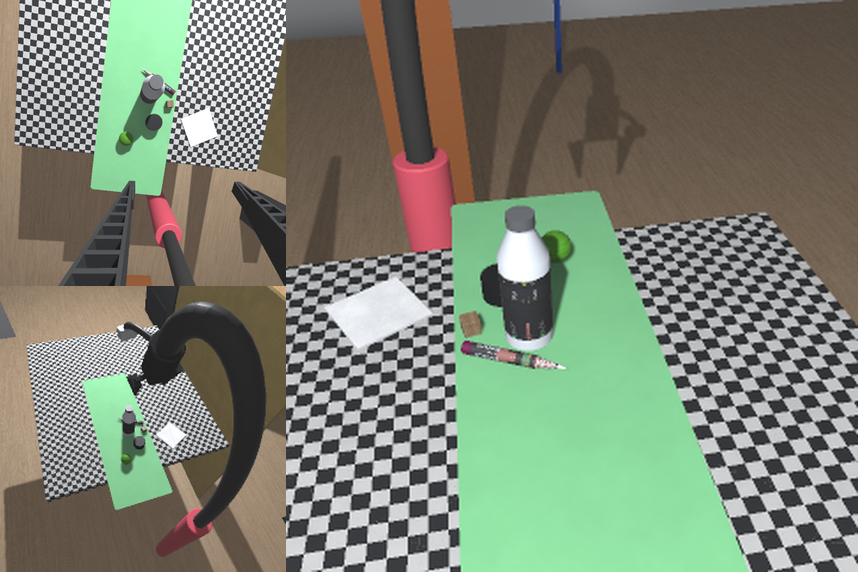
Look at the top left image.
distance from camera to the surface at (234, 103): 55 cm
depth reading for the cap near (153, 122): 51 cm
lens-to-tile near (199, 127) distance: 55 cm
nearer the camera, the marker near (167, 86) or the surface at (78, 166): The marker near (167, 86)
